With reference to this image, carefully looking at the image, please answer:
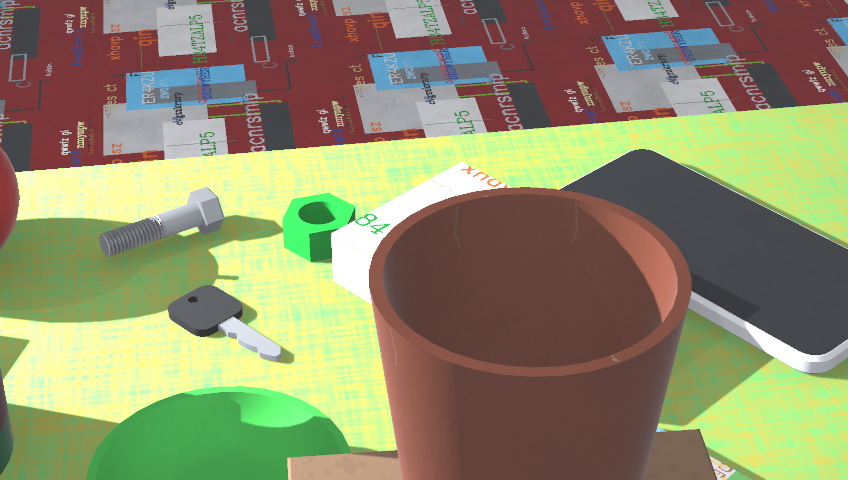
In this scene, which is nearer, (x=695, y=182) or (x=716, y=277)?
(x=716, y=277)

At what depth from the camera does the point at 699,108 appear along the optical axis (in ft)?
8.383

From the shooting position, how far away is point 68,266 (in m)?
0.659

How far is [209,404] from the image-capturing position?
0.566 metres

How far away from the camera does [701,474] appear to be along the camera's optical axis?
0.450 m

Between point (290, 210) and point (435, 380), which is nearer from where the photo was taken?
point (435, 380)

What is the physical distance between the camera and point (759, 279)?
0.636 m

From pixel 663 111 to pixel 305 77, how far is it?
1.822ft

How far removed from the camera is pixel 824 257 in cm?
64.7

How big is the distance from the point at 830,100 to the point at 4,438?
85.36 inches

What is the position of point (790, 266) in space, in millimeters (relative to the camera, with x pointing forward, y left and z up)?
(642, -139, -10)

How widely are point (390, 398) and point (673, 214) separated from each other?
0.317 metres

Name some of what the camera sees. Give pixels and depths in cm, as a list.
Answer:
- nut (315,224): 65.8 cm
- key (220,315): 62.7 cm

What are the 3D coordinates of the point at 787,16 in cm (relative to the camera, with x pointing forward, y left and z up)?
(280.1, -60.1, 37.0)

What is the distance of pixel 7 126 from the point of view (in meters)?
2.520

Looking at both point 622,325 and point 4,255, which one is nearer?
point 622,325

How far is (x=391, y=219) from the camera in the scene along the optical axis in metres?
0.642

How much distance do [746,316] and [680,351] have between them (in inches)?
1.09
